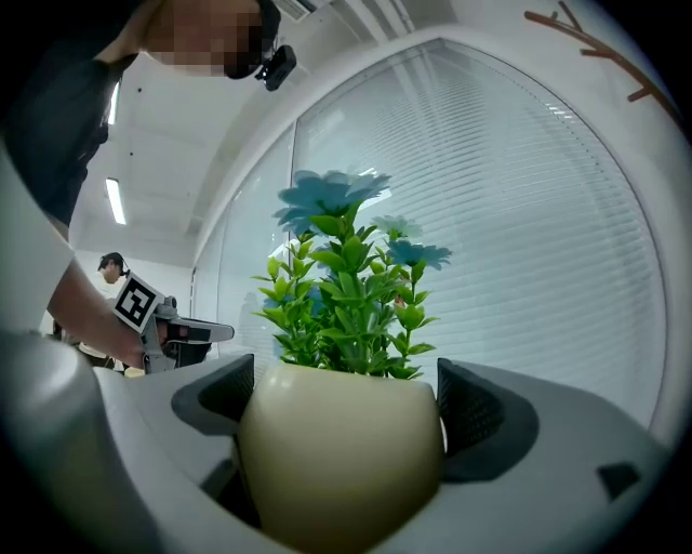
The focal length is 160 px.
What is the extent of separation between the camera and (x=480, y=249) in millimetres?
248

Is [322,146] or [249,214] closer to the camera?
[322,146]

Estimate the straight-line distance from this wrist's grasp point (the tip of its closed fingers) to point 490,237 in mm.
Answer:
325

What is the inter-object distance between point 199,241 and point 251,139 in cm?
194.1

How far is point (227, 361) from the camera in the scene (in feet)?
0.20

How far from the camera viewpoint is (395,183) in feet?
1.20

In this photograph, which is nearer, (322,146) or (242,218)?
(322,146)

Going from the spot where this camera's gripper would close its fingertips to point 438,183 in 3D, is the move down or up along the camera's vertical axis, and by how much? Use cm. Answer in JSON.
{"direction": "up", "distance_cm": 25.7}

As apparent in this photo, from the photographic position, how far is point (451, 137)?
0.28 m

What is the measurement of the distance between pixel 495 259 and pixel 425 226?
5.92 inches

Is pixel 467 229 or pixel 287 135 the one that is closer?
pixel 467 229

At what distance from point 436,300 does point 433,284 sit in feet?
0.10

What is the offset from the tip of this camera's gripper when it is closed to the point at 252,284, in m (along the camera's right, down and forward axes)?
(-0.454, -0.016, 0.633)

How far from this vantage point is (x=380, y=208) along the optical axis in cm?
38.5

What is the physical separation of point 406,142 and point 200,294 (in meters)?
2.41

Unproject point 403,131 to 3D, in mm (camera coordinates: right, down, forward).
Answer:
(165, -415, 362)

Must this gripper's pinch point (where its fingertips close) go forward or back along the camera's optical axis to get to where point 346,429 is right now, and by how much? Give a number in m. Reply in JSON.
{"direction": "back", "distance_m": 0.058}

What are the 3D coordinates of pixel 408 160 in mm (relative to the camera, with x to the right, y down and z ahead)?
(157, -294, 350)

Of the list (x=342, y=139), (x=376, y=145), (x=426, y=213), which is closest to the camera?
(x=426, y=213)

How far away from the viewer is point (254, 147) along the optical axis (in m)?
1.17

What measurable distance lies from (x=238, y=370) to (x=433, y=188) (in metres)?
0.42

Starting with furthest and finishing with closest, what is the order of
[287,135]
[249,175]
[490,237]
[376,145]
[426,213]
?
1. [249,175]
2. [287,135]
3. [376,145]
4. [426,213]
5. [490,237]

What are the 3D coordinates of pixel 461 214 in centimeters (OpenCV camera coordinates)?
(22.7, -12.2, 27.3)

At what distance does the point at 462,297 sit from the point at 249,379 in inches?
12.81

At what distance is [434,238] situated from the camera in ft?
0.99

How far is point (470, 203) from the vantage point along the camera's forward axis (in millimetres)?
261

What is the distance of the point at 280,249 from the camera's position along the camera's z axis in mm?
626
